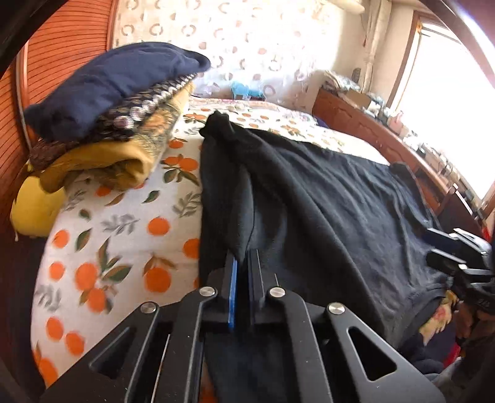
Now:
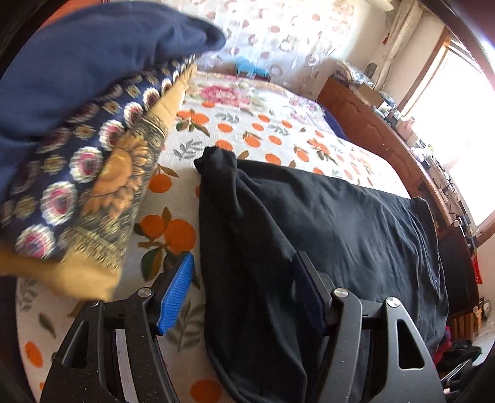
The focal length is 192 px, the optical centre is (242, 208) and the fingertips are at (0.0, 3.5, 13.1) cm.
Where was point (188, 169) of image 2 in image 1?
[195, 139]
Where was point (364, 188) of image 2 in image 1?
[330, 150]
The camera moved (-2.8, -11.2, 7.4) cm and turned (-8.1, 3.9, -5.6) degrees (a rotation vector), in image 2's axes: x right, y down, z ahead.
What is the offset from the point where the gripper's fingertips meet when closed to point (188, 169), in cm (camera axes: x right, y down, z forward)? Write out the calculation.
Match in image 1: (195, 139)
Lens distortion: too large to triangulate
Depth ≈ 17.5 cm
Right of the camera ≈ -5.1 cm
Down from the camera ≈ -3.7 cm
Offset = (right, down, depth) − fingertips = (-5.1, -3.7, 17.5) − (0.0, 3.5, 13.1) = (-5.1, -7.2, 4.4) cm
If I closed now, would that point be between the fingertips? no
